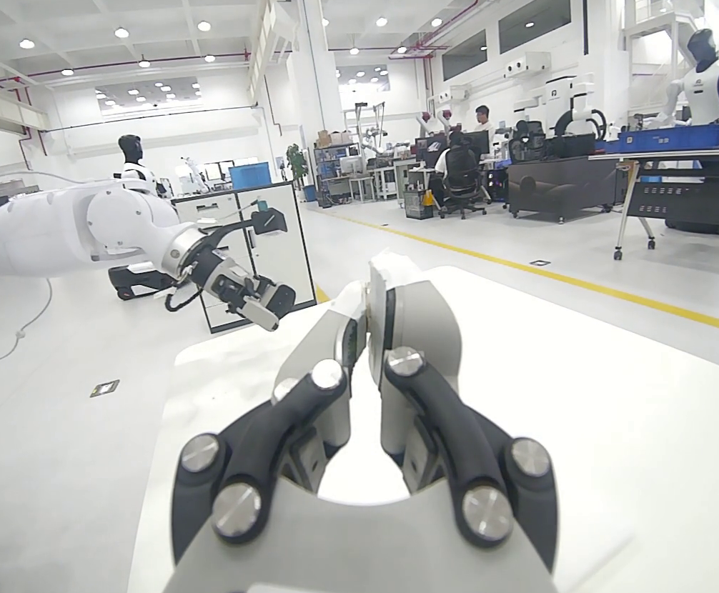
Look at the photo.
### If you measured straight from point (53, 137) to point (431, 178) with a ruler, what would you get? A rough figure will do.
Approx. 731cm

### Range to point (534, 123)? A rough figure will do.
Approx. 434cm

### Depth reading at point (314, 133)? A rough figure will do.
Approx. 519cm

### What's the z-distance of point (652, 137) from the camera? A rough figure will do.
Approx. 216cm

